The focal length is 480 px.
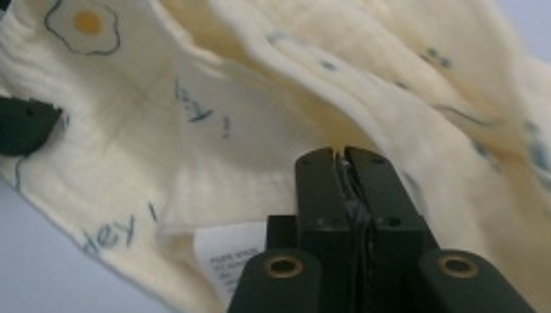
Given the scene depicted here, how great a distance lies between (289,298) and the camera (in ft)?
0.21

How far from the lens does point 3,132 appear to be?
0.541ft

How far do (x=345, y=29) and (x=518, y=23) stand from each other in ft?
0.31

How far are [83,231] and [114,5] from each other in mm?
77

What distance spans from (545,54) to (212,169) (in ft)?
0.48

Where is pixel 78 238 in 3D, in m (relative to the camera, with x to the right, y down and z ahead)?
(-0.064, 0.027, 0.159)

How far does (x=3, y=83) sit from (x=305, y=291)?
170 mm

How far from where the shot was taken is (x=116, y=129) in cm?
18.1

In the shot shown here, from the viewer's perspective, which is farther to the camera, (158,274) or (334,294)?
(158,274)

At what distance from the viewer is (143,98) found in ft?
0.60

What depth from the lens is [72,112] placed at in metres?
0.18

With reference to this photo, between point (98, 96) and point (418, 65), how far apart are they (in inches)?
4.58

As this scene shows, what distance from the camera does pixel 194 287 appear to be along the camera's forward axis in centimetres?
14.3

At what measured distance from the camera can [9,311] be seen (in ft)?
0.49

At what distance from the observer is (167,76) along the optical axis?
0.17 metres

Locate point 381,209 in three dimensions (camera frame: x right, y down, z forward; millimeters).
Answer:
(18, 9, 82)

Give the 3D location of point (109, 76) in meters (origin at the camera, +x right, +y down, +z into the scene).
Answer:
(-0.061, -0.030, 0.181)

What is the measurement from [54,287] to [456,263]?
0.13 metres

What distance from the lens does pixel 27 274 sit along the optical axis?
0.16 metres
